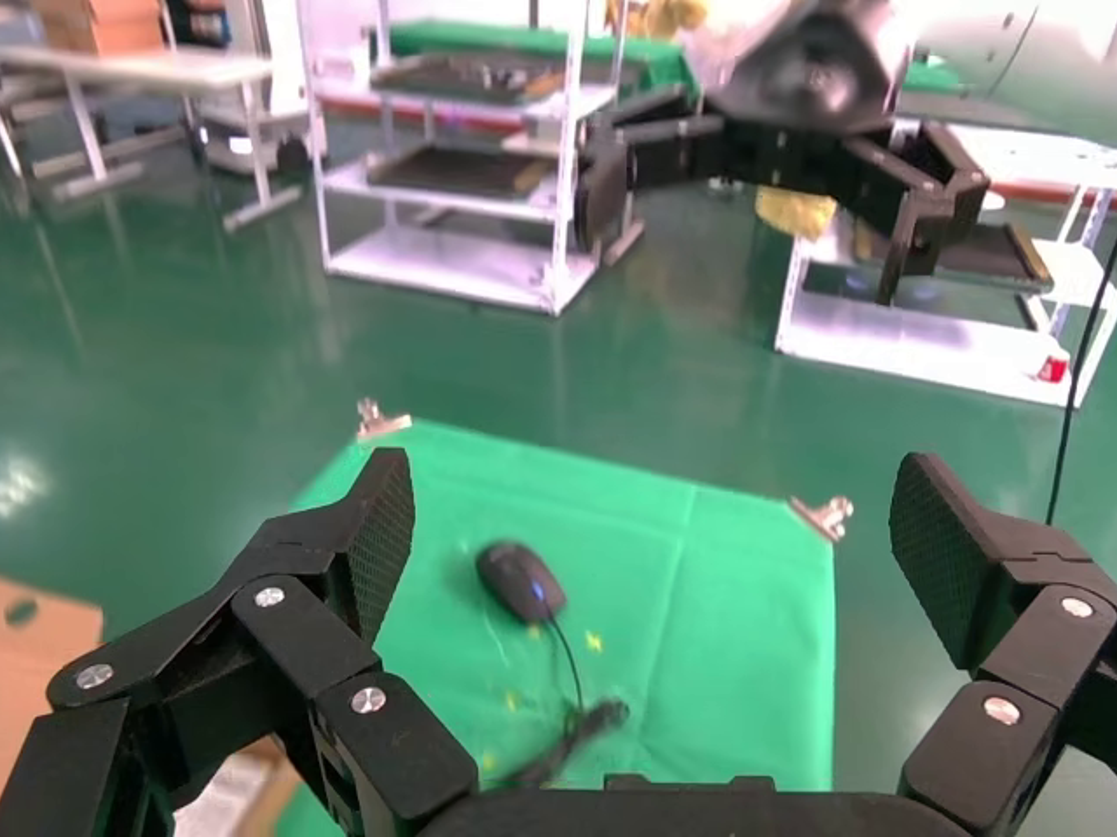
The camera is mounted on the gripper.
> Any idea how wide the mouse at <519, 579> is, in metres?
0.057 metres wide.
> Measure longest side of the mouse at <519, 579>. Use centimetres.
Estimated 9.4 centimetres.
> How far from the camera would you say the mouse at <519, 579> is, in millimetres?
That's 716 millimetres.
